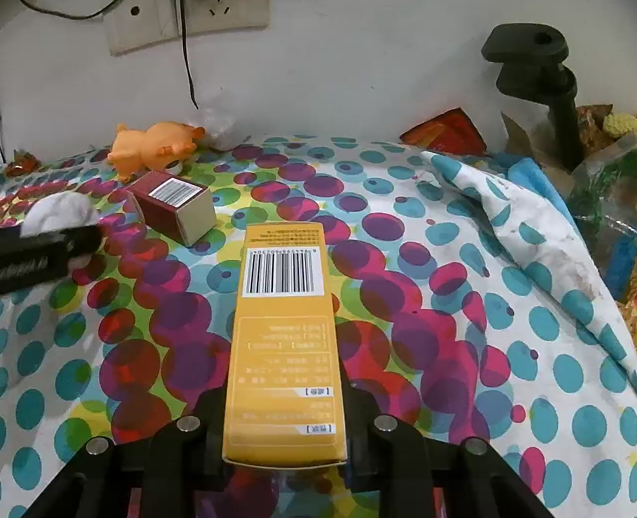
Q1. Camera distance of the yellow box at 285,347? No need to be exact.
A1. 9 cm

Q2. Is the spot at 327,37 farther from the camera than the spot at 197,294, or is it the other way around?
A2. the spot at 327,37

Q3. what is distance of the spot at 70,73 to the camera
No need to be exact.
A3. 19 cm

Q4. Is the spot at 397,349 nearer to the point the photo was taken from than the spot at 425,207?
A4. yep

